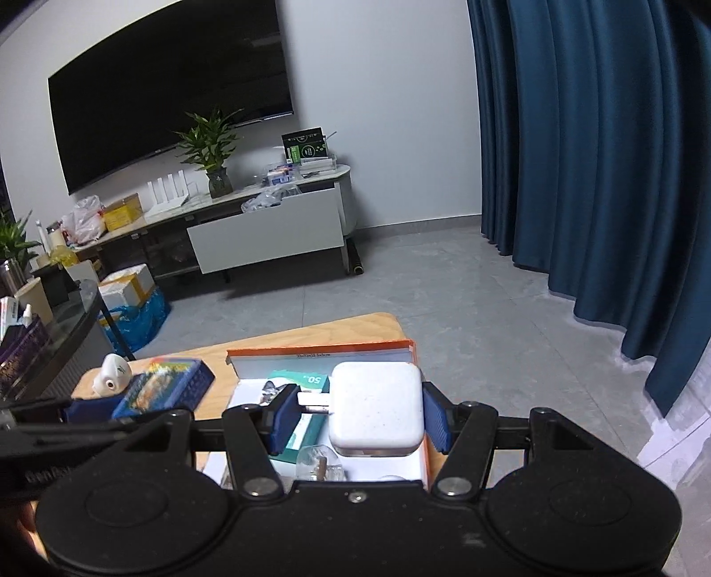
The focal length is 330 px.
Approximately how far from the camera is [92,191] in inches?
55.52

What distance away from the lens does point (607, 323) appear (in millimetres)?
949

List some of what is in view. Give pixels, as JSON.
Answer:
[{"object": "teal carton", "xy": [302, 386]}]

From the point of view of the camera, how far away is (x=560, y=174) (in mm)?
950

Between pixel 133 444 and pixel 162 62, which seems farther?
pixel 162 62

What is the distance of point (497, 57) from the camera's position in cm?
98.8

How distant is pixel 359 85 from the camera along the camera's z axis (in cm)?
134.0

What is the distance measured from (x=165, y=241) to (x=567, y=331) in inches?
68.40

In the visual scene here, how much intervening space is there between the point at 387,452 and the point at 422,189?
68.84 inches

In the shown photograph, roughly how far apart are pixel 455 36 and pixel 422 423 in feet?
5.99

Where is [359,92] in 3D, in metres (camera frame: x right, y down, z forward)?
(0.010, -1.062, 1.360)

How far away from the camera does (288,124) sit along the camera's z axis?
4.693 ft

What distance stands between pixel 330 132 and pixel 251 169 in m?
0.44

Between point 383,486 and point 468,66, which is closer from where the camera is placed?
point 383,486

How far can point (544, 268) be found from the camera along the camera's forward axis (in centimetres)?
129.0

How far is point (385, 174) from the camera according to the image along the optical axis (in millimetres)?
1619

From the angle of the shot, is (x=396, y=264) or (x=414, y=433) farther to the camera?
(x=396, y=264)

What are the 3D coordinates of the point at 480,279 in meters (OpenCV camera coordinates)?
(0.518, -0.131, 1.330)
